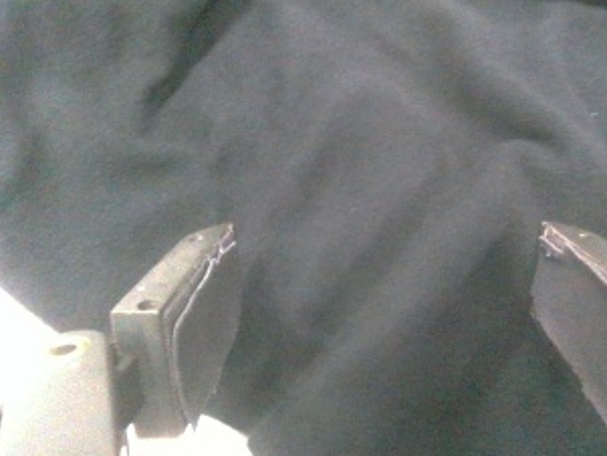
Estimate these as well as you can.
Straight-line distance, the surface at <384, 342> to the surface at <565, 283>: 2.0 inches.
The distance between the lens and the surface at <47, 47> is 6.7 inches.
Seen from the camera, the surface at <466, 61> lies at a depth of 6.4 inches.
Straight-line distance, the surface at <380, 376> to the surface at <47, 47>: 6.6 inches.
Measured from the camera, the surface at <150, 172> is 6.0 inches away.
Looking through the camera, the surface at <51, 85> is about 6.7 inches away.
